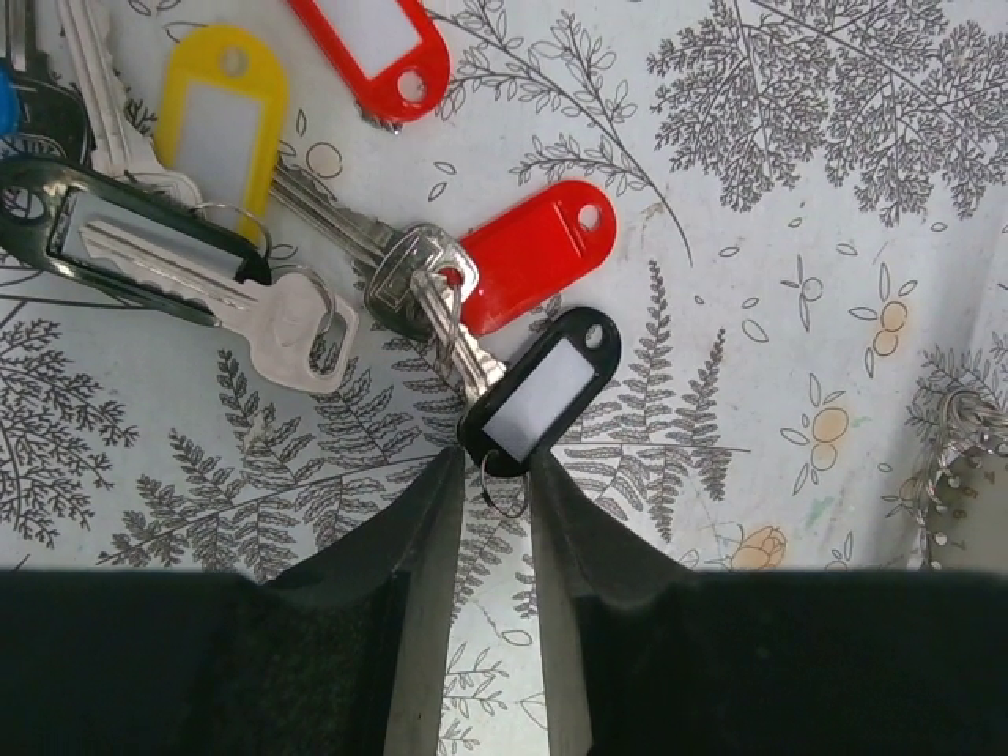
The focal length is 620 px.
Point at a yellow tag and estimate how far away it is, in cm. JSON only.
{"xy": [218, 129], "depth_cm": 11.9}
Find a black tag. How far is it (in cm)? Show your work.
Location: (583, 329)
Edge pixels: (476, 463), (612, 321)
Apparent size = √((612 - 476)² + (463 - 321)²) = 197 px
Actual size ≈ 4.8 cm
Depth = focal length × actual size / apparent size = 620 × 4.8 / 197 = 15.1 cm
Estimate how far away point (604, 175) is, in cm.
14.5
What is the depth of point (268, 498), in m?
0.140
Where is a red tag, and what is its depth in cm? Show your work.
Location: (558, 235)
Edge pixels: (478, 285), (610, 205)
Apparent size = √((610 - 478)² + (285 - 205)²) = 154 px
Actual size ≈ 3.7 cm
Depth = focal length × actual size / apparent size = 620 × 3.7 / 154 = 14.9 cm
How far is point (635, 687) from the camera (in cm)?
4.8
